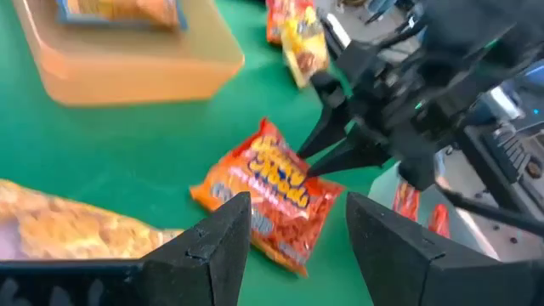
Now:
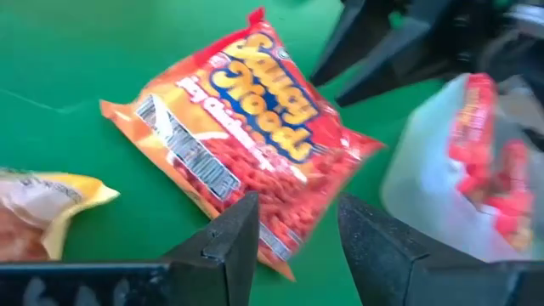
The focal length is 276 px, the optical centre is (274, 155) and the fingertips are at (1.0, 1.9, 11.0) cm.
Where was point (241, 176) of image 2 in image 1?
[274, 221]
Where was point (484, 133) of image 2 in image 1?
[413, 202]
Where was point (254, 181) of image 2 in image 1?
[281, 222]
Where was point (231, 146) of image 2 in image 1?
[267, 204]
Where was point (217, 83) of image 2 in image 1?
[252, 168]
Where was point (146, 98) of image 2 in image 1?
[213, 181]
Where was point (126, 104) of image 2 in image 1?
[201, 186]
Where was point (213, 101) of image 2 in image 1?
[253, 179]
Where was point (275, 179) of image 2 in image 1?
[292, 220]
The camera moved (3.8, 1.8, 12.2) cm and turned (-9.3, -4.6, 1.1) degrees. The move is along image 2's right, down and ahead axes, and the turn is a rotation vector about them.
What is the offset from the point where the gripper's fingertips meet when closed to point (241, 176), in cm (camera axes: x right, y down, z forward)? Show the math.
In image 1: (274, 221)
Lens distortion: small
Corrected for the turn = (274, 221) rotated by (9.3, 4.6, -1.1) degrees = (297, 175)
Shift in x = 297 - 241 = 56 px
Pixels from centre = 297 - 274 = 23 px
Depth = (focal length * move right - pixels from centre * move ahead) / shift = (276 * 3.8 - 23 * 12.2) / 56 = (1048.8 - 280.6) / 56 = 768.2 / 56 = 13.7 cm
Right of the camera = (x - centre x) * depth / focal length = (241 - 274) * 13.7 / 276 = -1.6 cm
Down from the camera = (y - centre y) * depth / focal length = (176 - 155) * 13.7 / 276 = 1.0 cm
From the fingertips = (right, down, depth) - fingertips = (-1.6, 1.0, 13.7) - (1.0, 1.9, 11.0) = (-2.6, -0.9, 2.7) cm
Between the fingers? no
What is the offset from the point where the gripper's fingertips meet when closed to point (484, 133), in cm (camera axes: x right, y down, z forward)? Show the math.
In image 1: (413, 202)
Lens distortion: small
Corrected for the turn = (413, 202) rotated by (9.3, 4.6, -1.1) degrees = (440, 155)
Shift in x = 440 - 484 = -44 px
Pixels from centre = 440 - 274 = 166 px
Depth = (focal length * move right - pixels from centre * move ahead) / shift = (276 * 3.8 - 166 * 12.2) / (-44) = (1048.8 - 2025.2) / (-44) = -976.4 / (-44) = 22.2 cm
Right of the camera ≈ 17.1 cm
Down from the camera ≈ -1.9 cm
From the fingertips = (right, down, depth) - fingertips = (17.1, -1.9, 22.2) - (1.0, 1.9, 11.0) = (16.1, -3.8, 11.2) cm
Between the fingers? no
